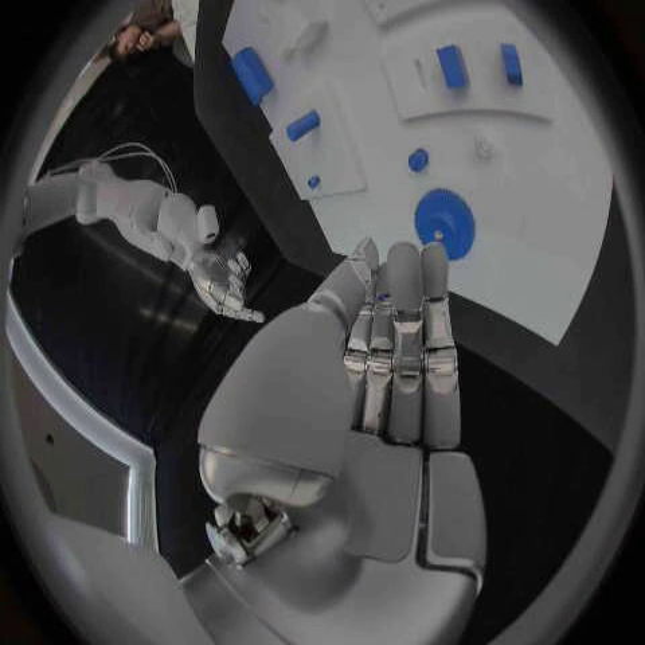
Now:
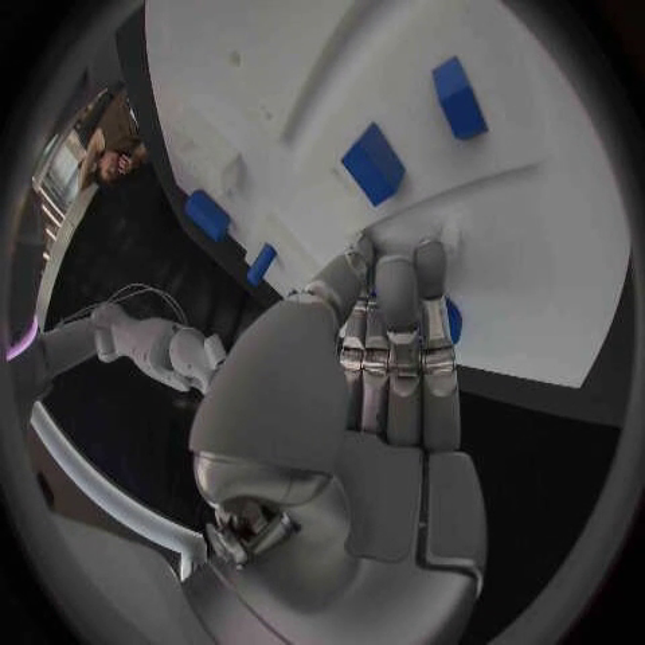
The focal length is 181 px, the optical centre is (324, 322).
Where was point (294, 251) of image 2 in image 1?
[340, 125]
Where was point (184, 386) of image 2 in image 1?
[165, 253]
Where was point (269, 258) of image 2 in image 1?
[309, 126]
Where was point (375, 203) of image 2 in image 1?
[448, 85]
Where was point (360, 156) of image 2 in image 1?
[451, 53]
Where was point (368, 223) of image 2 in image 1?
[426, 112]
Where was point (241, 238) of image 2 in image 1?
[274, 111]
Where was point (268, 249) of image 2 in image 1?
[312, 116]
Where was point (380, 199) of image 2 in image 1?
[453, 84]
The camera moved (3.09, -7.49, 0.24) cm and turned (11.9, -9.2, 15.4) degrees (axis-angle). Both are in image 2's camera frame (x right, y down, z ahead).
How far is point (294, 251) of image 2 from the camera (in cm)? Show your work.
Match in image 1: (340, 125)
Lens distortion: too large to triangulate
Depth by eye ≈ 16.9 cm
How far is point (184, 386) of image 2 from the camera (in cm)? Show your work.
Match in image 1: (165, 253)
Lens distortion: too large to triangulate
Depth by eye ≈ 27.6 cm
